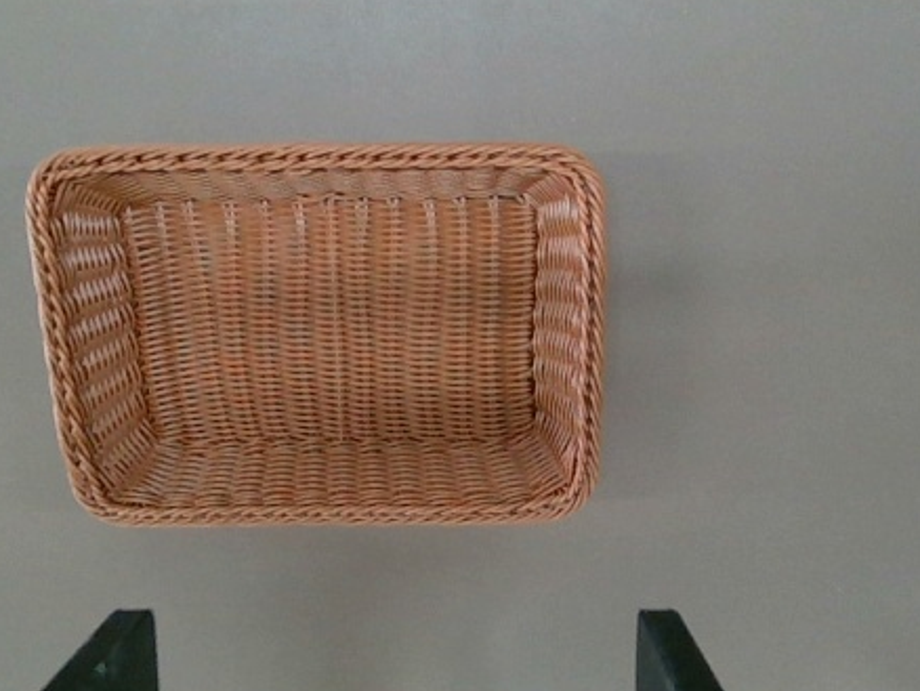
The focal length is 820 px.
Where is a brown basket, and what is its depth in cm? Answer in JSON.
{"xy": [301, 332], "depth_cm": 56.0}
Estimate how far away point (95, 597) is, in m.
0.614
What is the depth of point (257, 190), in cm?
51.4
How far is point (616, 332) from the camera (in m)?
0.566
